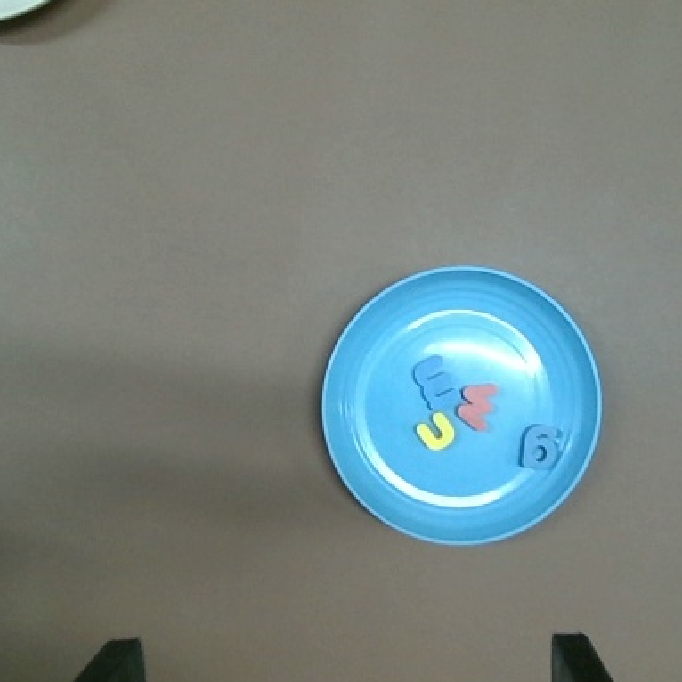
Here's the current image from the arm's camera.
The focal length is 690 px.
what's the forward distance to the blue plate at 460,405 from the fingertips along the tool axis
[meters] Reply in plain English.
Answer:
Depth-wise, along the approach, the blue plate at 460,405 lies in front of the fingers by 0.338 meters.
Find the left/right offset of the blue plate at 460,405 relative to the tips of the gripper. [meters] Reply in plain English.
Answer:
The lateral move that lines the hand up with the blue plate at 460,405 is 0.061 meters right.
